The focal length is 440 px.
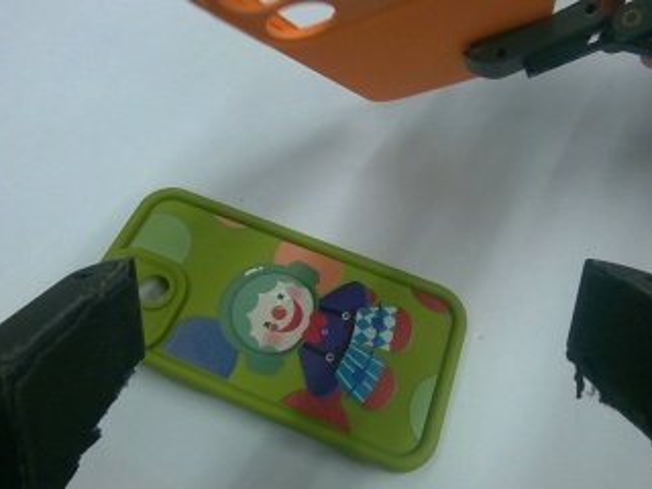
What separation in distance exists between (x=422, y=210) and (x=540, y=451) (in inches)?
4.47

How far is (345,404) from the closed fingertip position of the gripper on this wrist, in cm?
7.3

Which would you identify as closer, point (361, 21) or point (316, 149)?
point (361, 21)

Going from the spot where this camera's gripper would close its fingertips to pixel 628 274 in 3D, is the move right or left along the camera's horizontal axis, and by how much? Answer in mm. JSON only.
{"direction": "right", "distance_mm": 47}

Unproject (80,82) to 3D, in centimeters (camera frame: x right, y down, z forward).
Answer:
(-13.9, -9.1, 24.5)

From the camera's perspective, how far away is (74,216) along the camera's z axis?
20.7 centimetres

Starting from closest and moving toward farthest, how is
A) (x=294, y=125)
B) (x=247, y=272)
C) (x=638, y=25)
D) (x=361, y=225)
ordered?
(x=638, y=25)
(x=247, y=272)
(x=361, y=225)
(x=294, y=125)

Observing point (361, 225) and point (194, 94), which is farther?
point (194, 94)

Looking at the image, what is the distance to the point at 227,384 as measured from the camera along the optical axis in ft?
0.543

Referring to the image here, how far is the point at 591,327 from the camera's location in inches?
3.30

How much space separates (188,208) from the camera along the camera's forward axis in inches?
7.80

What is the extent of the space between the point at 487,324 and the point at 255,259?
105 millimetres

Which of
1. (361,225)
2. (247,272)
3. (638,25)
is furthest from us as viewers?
(361,225)

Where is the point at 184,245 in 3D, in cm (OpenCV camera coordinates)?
(-6.1, 0.0, 19.0)

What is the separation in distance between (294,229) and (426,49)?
96mm

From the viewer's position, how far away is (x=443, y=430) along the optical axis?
174mm

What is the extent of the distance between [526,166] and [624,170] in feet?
0.175

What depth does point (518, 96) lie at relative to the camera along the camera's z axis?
0.258 m

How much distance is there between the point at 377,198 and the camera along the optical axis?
0.221 meters

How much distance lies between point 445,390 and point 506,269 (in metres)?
0.070

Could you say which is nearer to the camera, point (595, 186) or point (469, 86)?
point (595, 186)

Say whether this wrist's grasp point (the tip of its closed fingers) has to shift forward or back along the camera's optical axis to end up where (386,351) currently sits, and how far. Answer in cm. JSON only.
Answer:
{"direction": "forward", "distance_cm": 6.1}

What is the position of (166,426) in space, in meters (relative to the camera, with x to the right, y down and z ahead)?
(-0.061, 0.070, 0.167)

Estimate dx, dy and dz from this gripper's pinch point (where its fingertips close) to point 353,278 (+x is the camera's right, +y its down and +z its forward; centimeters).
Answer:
(0.5, 0.7, 7.5)

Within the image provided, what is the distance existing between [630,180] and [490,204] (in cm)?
8.1

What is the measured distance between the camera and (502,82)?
10.33 inches

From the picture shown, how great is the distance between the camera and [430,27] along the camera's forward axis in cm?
14.3
